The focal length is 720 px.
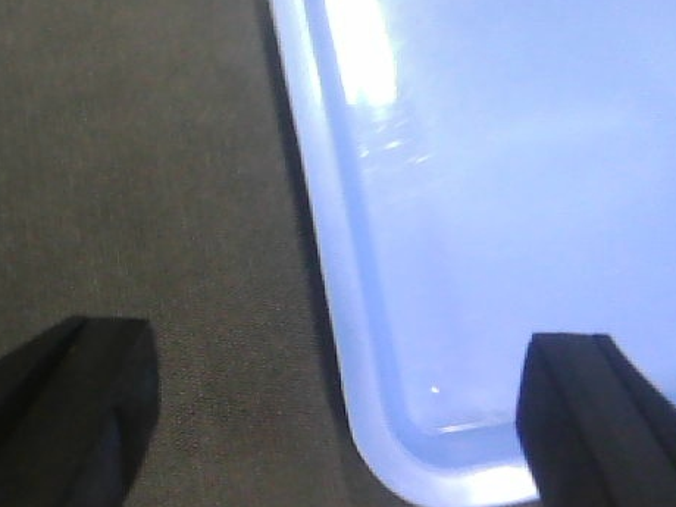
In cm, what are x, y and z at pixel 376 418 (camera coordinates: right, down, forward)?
(1.4, 6.1, 27.2)

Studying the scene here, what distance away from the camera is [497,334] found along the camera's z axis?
0.990 ft

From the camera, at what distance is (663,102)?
330 millimetres

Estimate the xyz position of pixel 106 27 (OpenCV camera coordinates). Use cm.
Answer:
(-11.2, -10.9, 34.5)

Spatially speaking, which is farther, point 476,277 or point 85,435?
point 476,277

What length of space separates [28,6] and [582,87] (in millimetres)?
266

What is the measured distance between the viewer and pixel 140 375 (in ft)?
0.341

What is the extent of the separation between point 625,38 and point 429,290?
15.3 centimetres

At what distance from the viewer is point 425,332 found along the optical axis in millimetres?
297

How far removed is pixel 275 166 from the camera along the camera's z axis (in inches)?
12.74

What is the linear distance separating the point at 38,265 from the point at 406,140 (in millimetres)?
169

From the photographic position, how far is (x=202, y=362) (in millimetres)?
304

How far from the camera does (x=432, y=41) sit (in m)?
0.334

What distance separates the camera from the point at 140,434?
0.344 feet

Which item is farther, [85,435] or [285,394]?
[285,394]

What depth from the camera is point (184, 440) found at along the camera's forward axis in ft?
0.968

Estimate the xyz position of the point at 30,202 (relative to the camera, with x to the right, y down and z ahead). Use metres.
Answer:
(-0.137, -0.023, 0.322)

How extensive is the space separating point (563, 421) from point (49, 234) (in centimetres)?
27.5

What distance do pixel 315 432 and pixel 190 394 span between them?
5.3 centimetres

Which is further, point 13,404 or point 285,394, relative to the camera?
point 285,394

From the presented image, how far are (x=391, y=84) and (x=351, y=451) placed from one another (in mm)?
159
